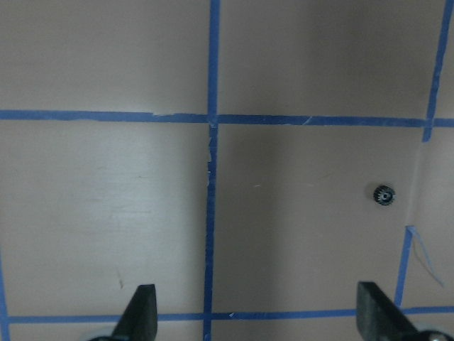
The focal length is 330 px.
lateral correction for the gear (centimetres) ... 16.5 right
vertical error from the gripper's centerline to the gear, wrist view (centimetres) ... 0.7 up
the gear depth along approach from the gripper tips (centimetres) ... 22.4
